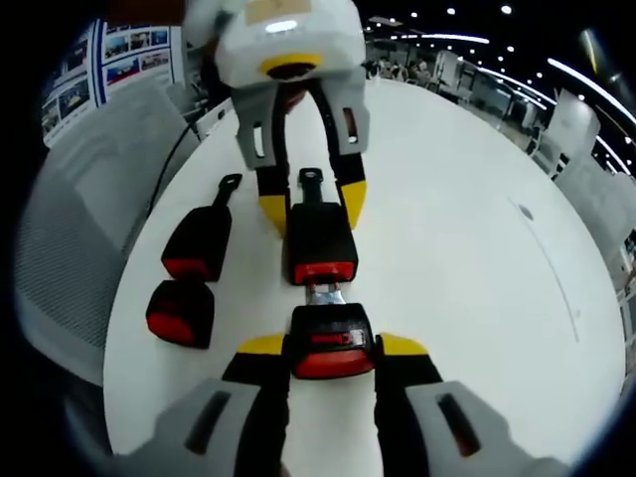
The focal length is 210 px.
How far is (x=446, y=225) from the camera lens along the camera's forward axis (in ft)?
0.705

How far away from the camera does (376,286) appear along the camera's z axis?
0.165 metres

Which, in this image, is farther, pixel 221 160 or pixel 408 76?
pixel 408 76

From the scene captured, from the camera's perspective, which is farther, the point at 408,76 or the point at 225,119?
the point at 408,76

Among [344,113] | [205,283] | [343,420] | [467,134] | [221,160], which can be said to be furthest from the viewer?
[467,134]

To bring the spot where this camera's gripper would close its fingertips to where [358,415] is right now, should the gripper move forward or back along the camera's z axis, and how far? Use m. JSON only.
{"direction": "back", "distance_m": 0.024}

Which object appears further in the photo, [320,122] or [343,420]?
[320,122]

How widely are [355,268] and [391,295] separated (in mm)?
40

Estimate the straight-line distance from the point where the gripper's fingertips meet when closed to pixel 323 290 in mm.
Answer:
38

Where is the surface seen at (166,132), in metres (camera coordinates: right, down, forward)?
(-0.274, -0.191, 0.247)

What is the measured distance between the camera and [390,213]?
22.1 centimetres

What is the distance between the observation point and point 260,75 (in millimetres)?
90

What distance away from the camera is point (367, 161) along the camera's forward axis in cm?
29.0

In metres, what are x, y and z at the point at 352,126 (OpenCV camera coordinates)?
(0.020, -0.085, 0.136)

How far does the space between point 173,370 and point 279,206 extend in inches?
6.31

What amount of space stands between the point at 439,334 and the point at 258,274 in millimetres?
156

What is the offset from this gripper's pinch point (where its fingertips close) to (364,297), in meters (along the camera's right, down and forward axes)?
(0.026, -0.019, 0.033)

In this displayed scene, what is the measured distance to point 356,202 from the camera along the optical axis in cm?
17.0

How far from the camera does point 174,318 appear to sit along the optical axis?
107mm

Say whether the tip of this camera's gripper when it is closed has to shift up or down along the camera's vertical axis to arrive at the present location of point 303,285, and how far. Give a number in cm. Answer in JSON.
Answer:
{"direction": "up", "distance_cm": 2.9}

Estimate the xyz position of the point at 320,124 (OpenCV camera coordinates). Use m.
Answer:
(-0.010, -0.246, 0.386)

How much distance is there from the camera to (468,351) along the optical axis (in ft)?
0.413

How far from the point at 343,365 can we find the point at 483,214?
0.897 feet

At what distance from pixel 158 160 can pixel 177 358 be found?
0.292 metres

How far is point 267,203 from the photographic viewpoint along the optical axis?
16.1cm

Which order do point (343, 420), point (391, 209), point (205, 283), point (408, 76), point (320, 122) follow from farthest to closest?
point (408, 76), point (320, 122), point (391, 209), point (205, 283), point (343, 420)

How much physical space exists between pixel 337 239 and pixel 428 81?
5.520 metres
